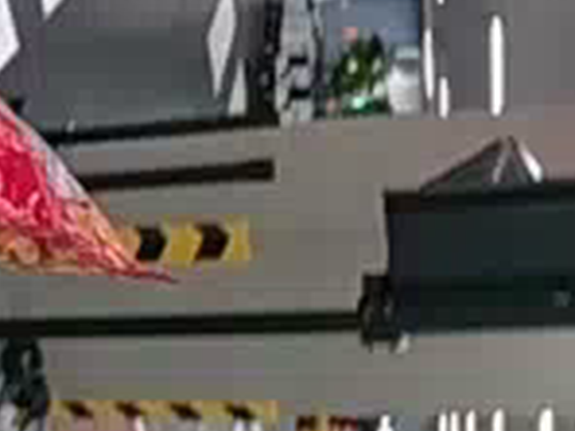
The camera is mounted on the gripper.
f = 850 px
Measured from the camera, the farther of pixel (223, 67) and pixel (13, 1) is pixel (223, 67).
From pixel (196, 64) to pixel (223, 67) it is 1.42 m.
Pixel (176, 36) is at a depth of 5.69 m.
Along the optical axis, pixel (196, 64) lies beyond pixel (343, 199) by 3.72 m.
Looking through the camera, pixel (440, 118) is about 3.12 m away.
In this image, the depth of pixel (281, 351) is roughly 2.72 m.
